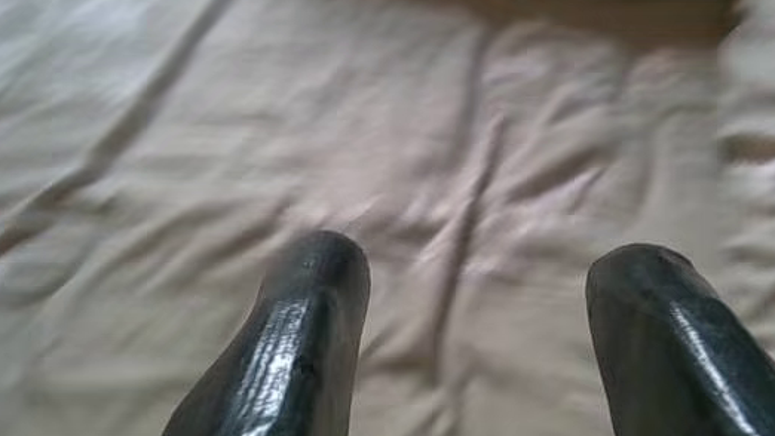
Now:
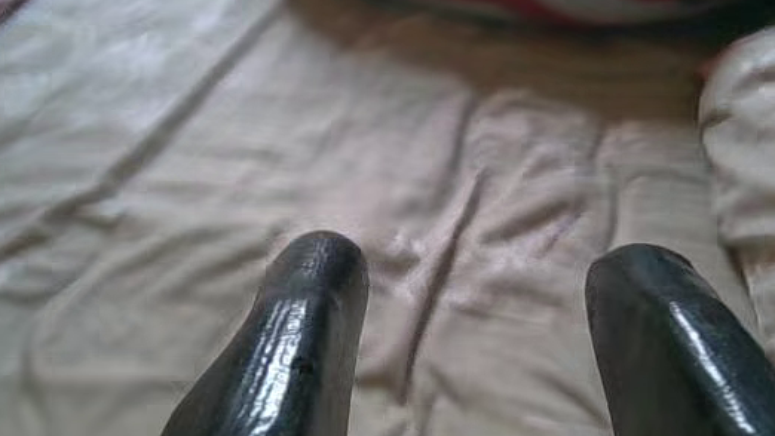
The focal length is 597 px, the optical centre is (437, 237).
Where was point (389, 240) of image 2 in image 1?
[407, 206]
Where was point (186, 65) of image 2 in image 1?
[167, 20]
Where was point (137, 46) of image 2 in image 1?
[110, 2]
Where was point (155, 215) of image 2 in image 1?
[150, 196]
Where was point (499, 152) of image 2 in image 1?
[519, 94]
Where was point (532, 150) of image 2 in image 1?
[555, 90]
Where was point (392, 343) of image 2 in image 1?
[419, 320]
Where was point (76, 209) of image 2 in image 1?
[65, 196]
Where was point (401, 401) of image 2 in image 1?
[432, 384]
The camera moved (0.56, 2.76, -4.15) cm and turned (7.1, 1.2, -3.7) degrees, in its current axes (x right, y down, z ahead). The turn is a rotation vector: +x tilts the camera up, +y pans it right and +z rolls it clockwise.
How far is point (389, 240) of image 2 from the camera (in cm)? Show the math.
Same point in image 1: (407, 206)
Lens distortion: small
Without the rotation = (407, 206) rotated by (-7.1, -1.2, 3.7) degrees = (394, 278)
Shift in y = 278 − 240 = 38 px
Pixels from centre = 278 − 237 = 41 px
Depth = (focal length × move down − pixels from centre × move ahead) ÷ shift = (597 × 2.76 − 41 × (-4.15)) ÷ 38 = (1647.72 − (-170.15)) ÷ 38 = 1817.87 ÷ 38 = 47.8 cm
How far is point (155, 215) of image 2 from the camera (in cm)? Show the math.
Same point in image 1: (150, 196)
Lens distortion: small
Without the rotation = (150, 196) rotated by (-7.1, -1.2, 3.7) degrees = (136, 251)
Shift in y = 251 − 215 = 36 px
Pixels from centre = 251 − 237 = 14 px
Depth = (focal length × move down − pixels from centre × move ahead) ÷ shift = (597 × 2.76 − 14 × (-4.15)) ÷ 36 = (1647.72 − (-58.1)) ÷ 36 = 1705.82 ÷ 36 = 47.4 cm
